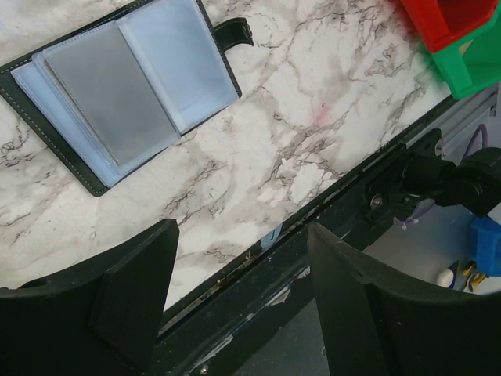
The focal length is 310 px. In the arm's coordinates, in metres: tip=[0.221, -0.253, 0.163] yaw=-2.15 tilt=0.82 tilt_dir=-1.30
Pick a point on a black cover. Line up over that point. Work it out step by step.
Black cover: pixel (11, 92)
Going straight down, the gripper lands at: (146, 173)
Error right in the picture ~ -0.082 m
Error up in the picture ~ 0.066 m
Picture right, in the arm's axes = (cos(yaw), sin(yaw)) = (cos(-2.15), sin(-2.15)) = (-0.547, -0.837)
Picture up, in the arm's axes = (-sin(yaw), cos(yaw)) = (0.837, -0.547)
Move = error right * picture right + error up * picture up = -0.082 * (-0.547, -0.837) + 0.066 * (0.837, -0.547) = (0.100, 0.033) m
New position = tip + move = (0.221, -0.253) + (0.100, 0.033) = (0.321, -0.220) m
Distance to move = sqrt(0.100**2 + 0.033**2) = 0.105 m
Lined up already (within 0.02 m)? 0.105 >= 0.02, so no
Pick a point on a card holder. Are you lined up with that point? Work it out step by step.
Card holder: pixel (113, 92)
Going straight down, the gripper lands at: (146, 173)
Error right in the picture ~ -0.022 m
Error up in the picture ~ 0.067 m
Picture right, in the arm's axes = (cos(yaw), sin(yaw)) = (cos(-2.15), sin(-2.15)) = (-0.547, -0.837)
Picture up, in the arm's axes = (-sin(yaw), cos(yaw)) = (0.837, -0.547)
Move = error right * picture right + error up * picture up = -0.022 * (-0.547, -0.837) + 0.067 * (0.837, -0.547) = (0.068, -0.018) m
New position = tip + move = (0.221, -0.253) + (0.068, -0.018) = (0.289, -0.271) m
Distance to move = sqrt(0.068**2 + (-0.018)**2) = 0.070 m
Lined up (within 0.02 m)? 0.070 >= 0.02, so no
